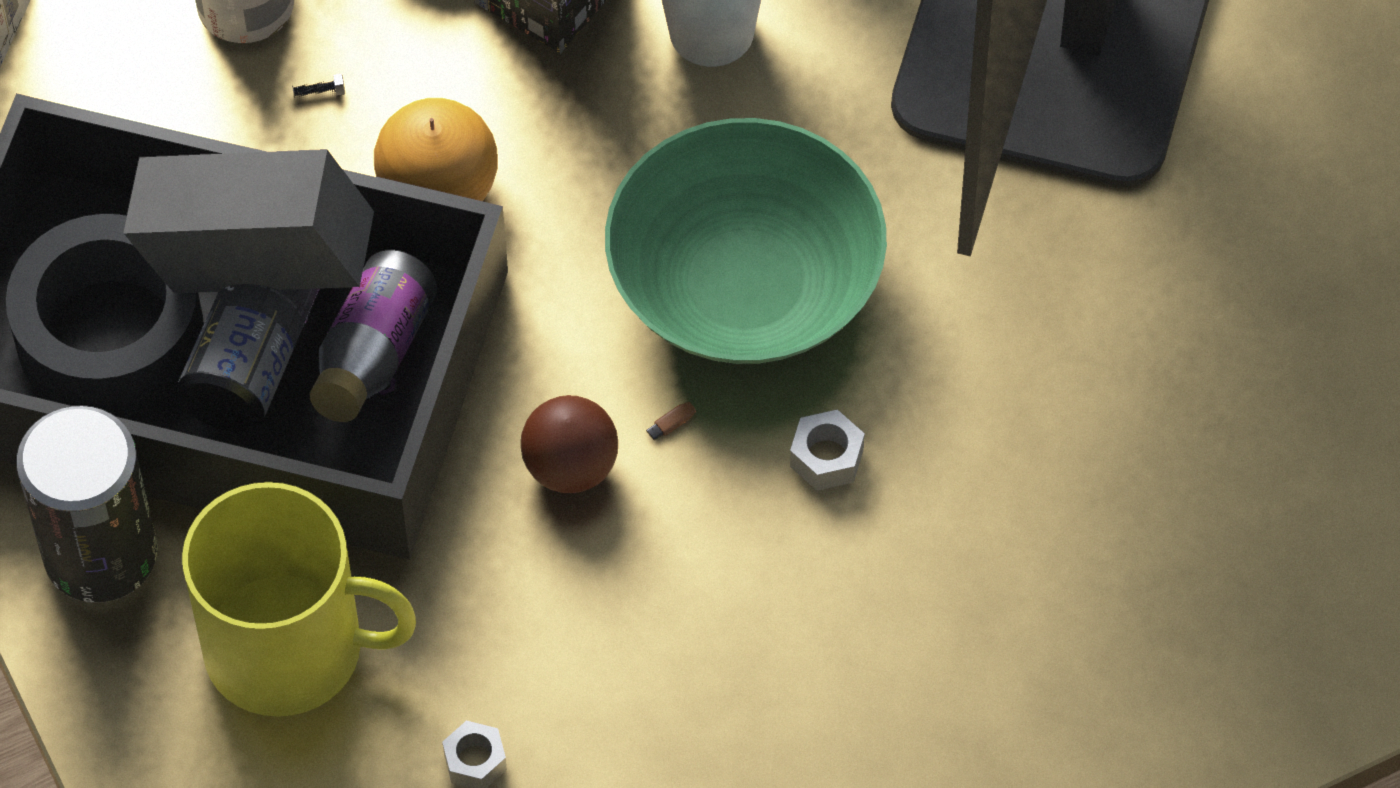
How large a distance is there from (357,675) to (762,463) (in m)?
0.27

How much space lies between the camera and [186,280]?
273.8 cm

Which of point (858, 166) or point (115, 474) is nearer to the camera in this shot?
point (115, 474)

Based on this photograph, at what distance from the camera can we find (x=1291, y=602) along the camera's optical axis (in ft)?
8.89

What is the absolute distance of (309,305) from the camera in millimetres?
2754

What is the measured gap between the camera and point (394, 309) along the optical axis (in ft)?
9.00

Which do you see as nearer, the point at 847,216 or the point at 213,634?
the point at 213,634

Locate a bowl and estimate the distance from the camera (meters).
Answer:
(745,240), 2.825 meters

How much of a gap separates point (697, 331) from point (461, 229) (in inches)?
5.97

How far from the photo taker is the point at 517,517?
8.988 ft

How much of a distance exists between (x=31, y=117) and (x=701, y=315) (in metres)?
0.41

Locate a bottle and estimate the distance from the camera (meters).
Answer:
(372, 333), 2.725 meters

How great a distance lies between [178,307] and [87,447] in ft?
0.50

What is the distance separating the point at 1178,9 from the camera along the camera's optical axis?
2.90 meters

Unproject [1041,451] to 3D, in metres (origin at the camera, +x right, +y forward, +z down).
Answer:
(0.199, 2.759, 0.034)

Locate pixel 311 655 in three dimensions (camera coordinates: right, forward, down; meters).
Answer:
(-0.216, 2.625, 0.145)

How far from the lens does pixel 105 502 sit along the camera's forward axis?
2613 millimetres

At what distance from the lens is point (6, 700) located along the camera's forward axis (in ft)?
12.10
